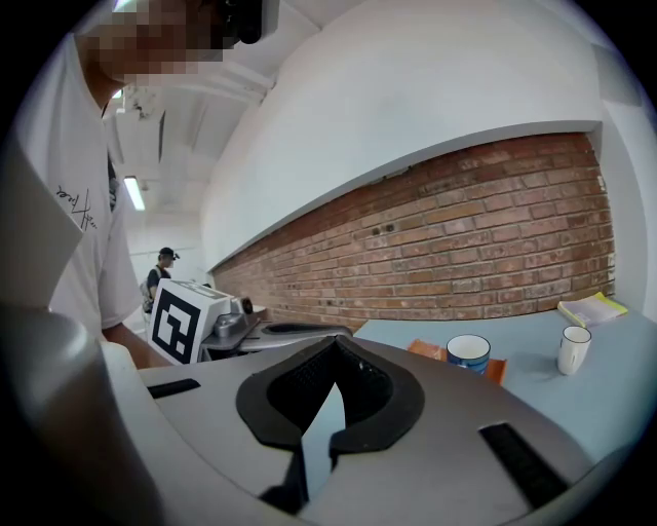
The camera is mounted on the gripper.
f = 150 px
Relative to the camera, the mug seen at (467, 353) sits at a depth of 0.189 m.
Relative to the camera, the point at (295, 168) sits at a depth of 0.803 m.
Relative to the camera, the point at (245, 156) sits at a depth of 1.199 m.
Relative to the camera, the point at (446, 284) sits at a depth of 0.554 m.
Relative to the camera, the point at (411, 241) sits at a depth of 0.625 m.
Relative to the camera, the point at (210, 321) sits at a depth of 0.104 m.
